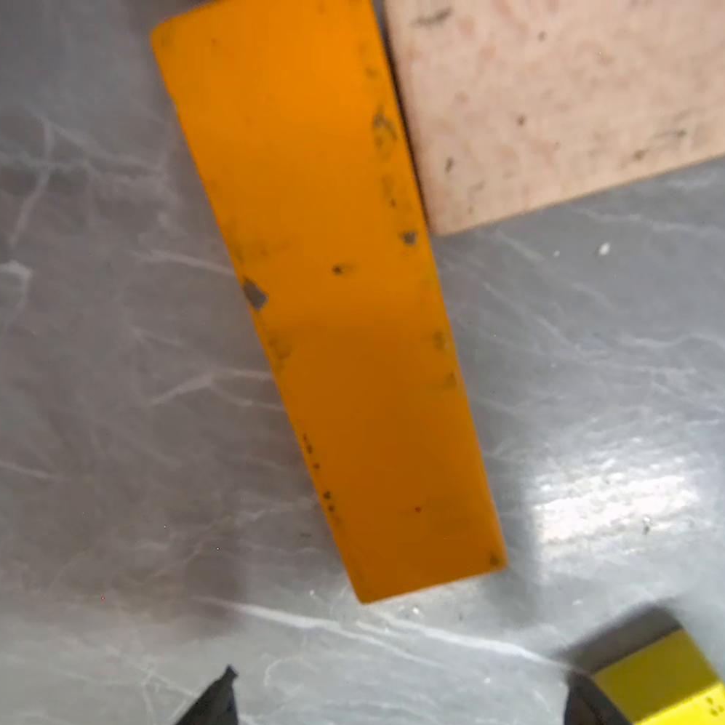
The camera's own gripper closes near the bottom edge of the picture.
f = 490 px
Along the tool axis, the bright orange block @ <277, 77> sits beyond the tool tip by 12 mm.
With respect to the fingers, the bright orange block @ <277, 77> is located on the left.
